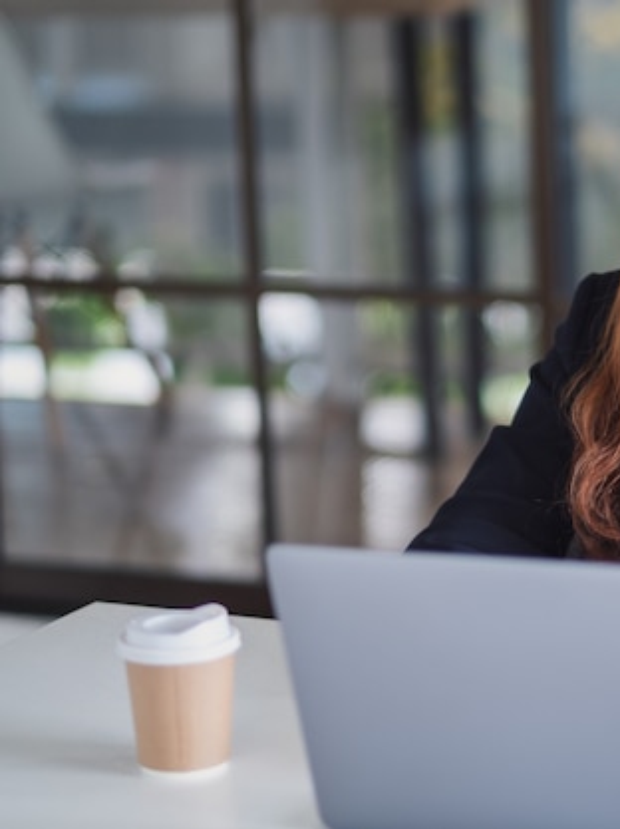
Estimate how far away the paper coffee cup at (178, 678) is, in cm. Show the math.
Edges: (178, 610), (178, 775)
Physical span ≈ 12.3 cm
Span in the image = 775 - 610 = 165 px
Focal length ≈ 2750 px
Depth = focal length * physical span / span in the image = 2750 * 12.3 / 165 = 205.0 cm
